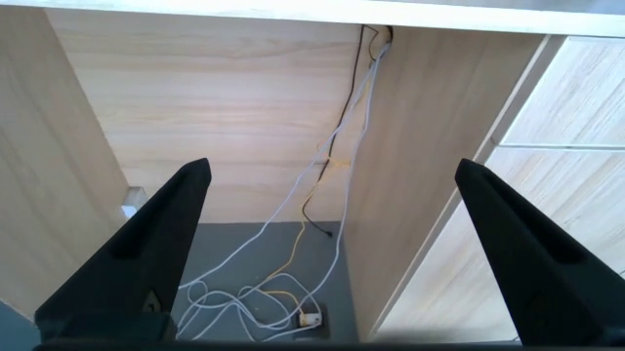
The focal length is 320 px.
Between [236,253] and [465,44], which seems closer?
[465,44]

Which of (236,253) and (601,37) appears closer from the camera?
(601,37)

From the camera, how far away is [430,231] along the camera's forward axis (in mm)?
532

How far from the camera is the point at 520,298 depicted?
0.091 m

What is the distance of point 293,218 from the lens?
118.5 cm

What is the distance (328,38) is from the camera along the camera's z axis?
2.356ft

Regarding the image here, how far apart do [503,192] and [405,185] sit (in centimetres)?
53.0

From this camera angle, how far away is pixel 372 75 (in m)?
0.758

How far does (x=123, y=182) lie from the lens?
95.1cm

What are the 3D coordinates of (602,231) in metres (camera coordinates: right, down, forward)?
(0.551, 0.085, 0.608)

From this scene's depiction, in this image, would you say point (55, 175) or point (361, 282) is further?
point (361, 282)

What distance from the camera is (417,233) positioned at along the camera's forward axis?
0.575 metres

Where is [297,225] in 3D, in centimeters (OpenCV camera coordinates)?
(-5.1, 14.4, 116.4)

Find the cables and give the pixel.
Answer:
[264,292]

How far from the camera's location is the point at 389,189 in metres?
0.707

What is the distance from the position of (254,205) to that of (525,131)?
87.7cm

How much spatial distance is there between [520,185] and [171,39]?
2.400ft

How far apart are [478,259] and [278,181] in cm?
63.6
